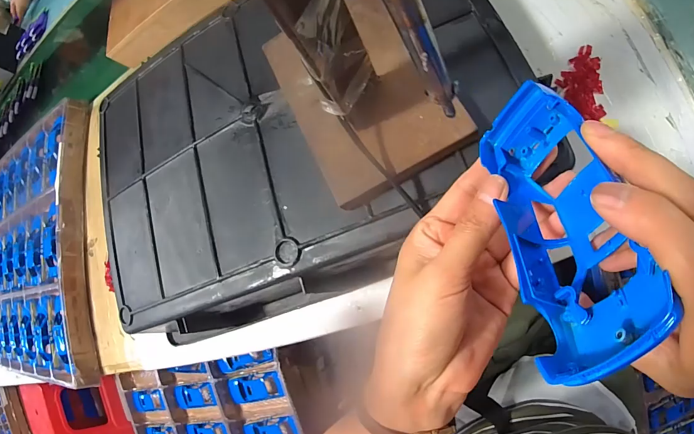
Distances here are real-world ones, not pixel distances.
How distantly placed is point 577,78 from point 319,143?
24.7 centimetres

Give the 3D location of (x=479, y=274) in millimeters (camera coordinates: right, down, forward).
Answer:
(63, 27, 175)

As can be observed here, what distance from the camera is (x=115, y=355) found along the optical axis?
1.498ft

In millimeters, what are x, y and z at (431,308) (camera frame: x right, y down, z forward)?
(37, 41, 165)

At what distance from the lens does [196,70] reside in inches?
12.95

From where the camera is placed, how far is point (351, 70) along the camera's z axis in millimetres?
209

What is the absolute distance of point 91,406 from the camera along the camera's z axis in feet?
4.955

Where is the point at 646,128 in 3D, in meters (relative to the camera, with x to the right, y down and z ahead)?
(0.273, -0.083, 0.267)

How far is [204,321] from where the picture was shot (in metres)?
0.329

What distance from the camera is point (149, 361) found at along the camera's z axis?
0.435 meters

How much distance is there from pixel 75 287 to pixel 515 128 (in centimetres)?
59.3

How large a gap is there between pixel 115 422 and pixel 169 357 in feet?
4.175

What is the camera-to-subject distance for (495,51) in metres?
0.241

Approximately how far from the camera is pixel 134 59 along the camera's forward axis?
45.1 centimetres

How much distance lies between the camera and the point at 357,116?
0.805 ft
